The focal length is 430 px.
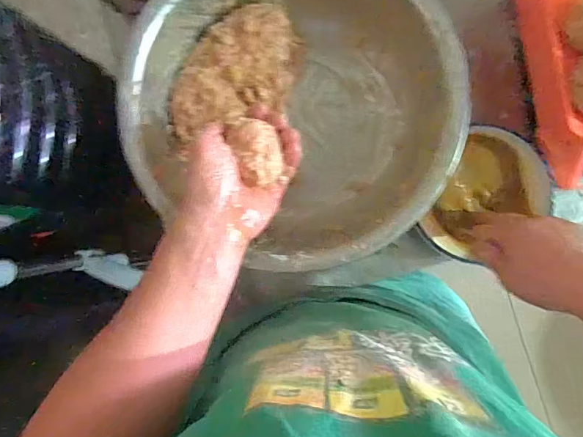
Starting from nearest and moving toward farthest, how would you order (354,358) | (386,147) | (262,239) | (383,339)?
1. (354,358)
2. (383,339)
3. (262,239)
4. (386,147)

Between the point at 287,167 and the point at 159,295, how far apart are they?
163mm

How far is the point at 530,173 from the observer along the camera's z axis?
1.562 feet

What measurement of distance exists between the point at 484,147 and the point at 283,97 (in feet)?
0.815

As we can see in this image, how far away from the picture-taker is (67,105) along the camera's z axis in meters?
0.445

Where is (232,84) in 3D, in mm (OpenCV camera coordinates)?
(-70, -159, 504)

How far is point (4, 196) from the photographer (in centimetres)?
37.3

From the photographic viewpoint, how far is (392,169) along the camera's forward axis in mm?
517

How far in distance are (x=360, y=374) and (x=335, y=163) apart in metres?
0.305

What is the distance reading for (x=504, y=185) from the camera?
0.491 m

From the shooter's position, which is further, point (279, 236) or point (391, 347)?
point (279, 236)

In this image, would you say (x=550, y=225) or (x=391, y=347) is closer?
(x=391, y=347)

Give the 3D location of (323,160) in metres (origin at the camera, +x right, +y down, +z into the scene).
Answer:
(0.040, -0.074, 0.535)

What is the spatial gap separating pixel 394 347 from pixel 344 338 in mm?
38

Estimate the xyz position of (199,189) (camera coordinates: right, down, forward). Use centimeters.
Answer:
(-7.4, -2.4, 34.6)

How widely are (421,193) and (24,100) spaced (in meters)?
0.381

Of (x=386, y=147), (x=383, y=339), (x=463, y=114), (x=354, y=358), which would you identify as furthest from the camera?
(x=386, y=147)

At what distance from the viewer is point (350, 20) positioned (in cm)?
50.9

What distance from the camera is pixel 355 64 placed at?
1.759 feet

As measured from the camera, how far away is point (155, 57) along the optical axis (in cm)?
47.5

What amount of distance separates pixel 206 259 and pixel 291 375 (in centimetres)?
11.5

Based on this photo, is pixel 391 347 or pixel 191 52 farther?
pixel 191 52

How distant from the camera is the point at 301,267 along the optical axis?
17.17 inches
